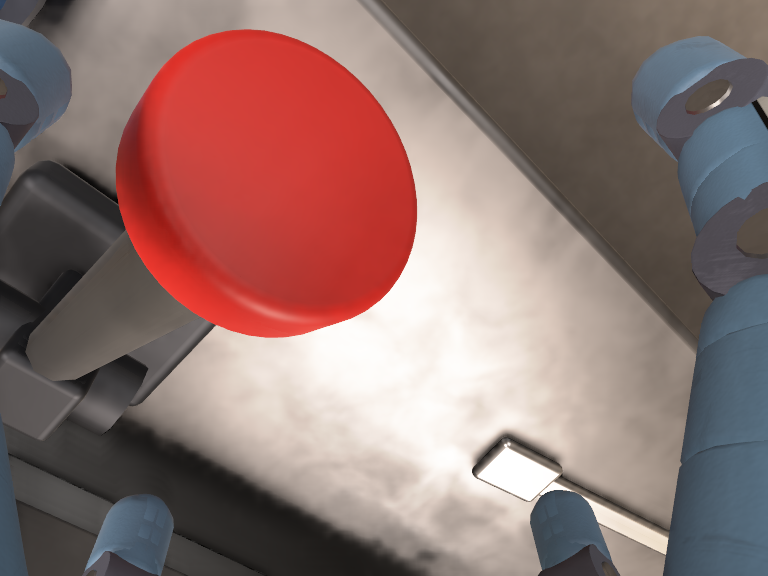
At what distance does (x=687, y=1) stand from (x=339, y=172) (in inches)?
53.55

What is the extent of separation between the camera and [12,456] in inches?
20.41

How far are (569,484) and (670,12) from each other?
1056 millimetres

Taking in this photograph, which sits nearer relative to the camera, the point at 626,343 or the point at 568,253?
the point at 568,253

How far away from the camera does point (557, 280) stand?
48.5cm

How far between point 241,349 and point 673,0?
1183 millimetres

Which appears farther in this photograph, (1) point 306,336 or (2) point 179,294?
(1) point 306,336

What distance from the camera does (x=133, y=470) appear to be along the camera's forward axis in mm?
545

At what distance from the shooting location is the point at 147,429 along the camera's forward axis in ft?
1.716

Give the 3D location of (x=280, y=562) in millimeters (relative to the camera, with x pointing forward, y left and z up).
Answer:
(628, 110, -292)

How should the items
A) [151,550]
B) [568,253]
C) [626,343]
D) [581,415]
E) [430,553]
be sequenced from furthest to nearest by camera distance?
[430,553], [581,415], [626,343], [568,253], [151,550]

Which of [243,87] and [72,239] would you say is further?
[72,239]

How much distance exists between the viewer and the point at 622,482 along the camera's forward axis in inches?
24.21

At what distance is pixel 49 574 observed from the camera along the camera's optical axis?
0.419 meters

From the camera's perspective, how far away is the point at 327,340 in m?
0.494

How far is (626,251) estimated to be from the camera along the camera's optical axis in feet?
4.852

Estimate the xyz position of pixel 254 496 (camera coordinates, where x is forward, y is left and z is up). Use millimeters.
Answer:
(576, 126, -204)

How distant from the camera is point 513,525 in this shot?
0.633 meters

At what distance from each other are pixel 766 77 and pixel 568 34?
1.274 metres

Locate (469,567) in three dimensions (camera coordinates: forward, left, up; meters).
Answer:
(0.662, -0.096, -0.314)

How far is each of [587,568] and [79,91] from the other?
0.393m

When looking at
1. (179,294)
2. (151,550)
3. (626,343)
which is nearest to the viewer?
(179,294)

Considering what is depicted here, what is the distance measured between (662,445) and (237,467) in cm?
41.9
